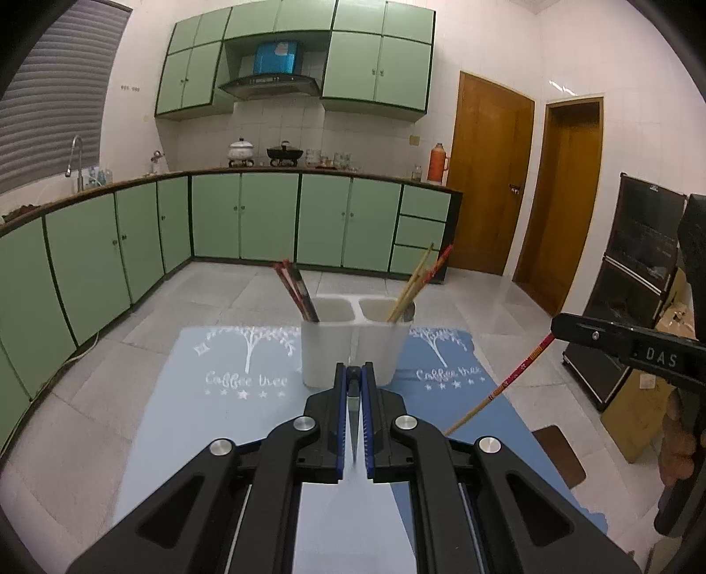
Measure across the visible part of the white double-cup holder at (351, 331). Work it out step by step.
Actual size: about 13.9 cm
Opposite edges: (301, 341), (404, 341)
Apparent size = 404 - 301 = 103 px
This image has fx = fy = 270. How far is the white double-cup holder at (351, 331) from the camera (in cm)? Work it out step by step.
Distance = focal length * actual size / apparent size = 270 * 13.9 / 103 = 36.4 cm
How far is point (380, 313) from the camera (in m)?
0.40
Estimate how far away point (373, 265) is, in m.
2.07
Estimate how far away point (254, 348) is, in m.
0.44
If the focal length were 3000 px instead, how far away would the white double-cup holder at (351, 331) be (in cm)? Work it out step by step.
Distance = focal length * actual size / apparent size = 3000 * 13.9 / 103 = 404.9 cm
